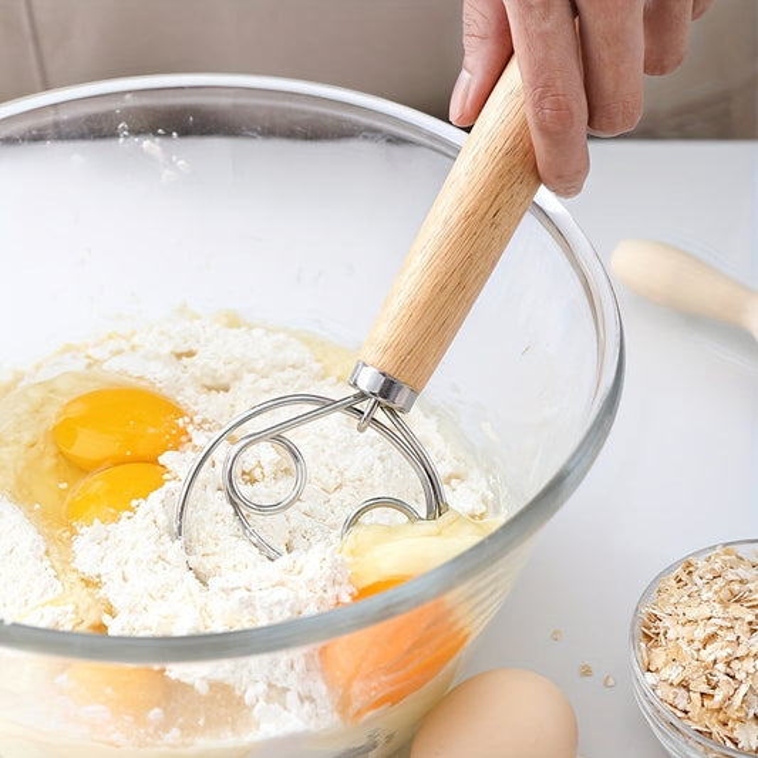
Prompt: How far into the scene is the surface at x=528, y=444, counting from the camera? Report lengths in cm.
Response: About 71.4 centimetres.

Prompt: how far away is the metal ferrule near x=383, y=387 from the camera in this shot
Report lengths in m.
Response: About 0.632 metres.

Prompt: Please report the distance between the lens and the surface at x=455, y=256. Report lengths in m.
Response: About 0.622 metres.

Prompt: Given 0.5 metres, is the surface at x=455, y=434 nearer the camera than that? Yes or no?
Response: No.

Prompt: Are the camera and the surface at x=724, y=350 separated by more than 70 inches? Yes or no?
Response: No.

